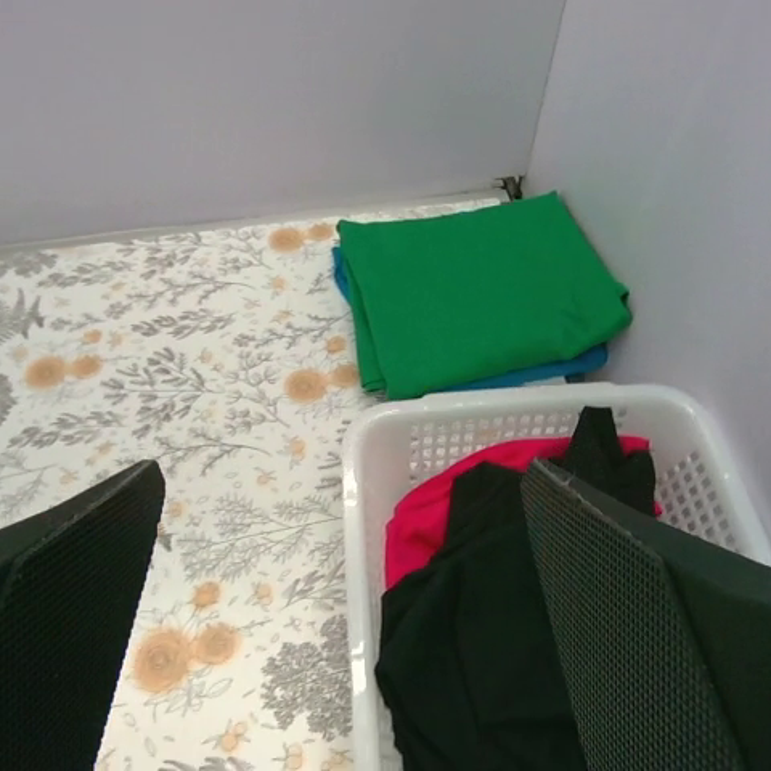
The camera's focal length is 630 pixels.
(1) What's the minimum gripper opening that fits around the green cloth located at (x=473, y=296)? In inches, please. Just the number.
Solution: 9.3
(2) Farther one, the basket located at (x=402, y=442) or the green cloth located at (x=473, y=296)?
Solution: green cloth
